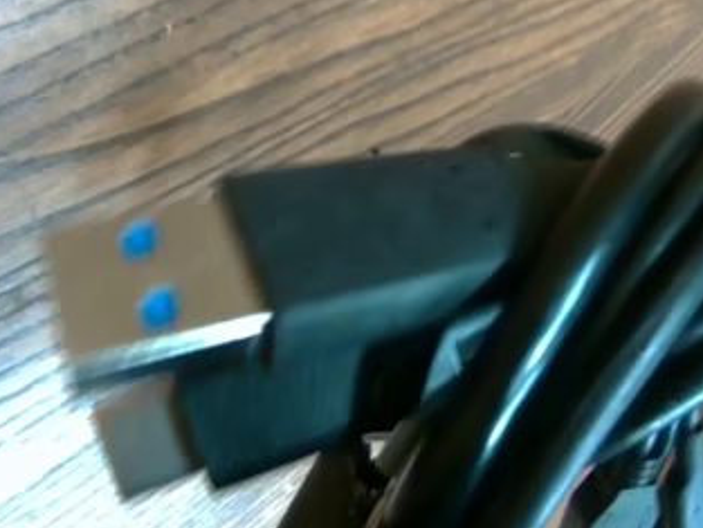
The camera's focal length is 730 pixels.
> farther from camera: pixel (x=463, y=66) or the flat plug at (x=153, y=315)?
Pixel (x=463, y=66) is further away.
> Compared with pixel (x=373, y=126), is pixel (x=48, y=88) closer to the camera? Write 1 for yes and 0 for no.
1
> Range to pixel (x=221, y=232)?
Pixel (x=221, y=232) sits about 8.1cm away.
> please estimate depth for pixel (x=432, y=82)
The depth is 23.5cm.
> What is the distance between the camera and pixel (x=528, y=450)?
Depth: 7.5cm.
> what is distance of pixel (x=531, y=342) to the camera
It's about 7.5cm away.
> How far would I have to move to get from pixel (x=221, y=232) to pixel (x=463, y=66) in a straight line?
About 18.2cm.
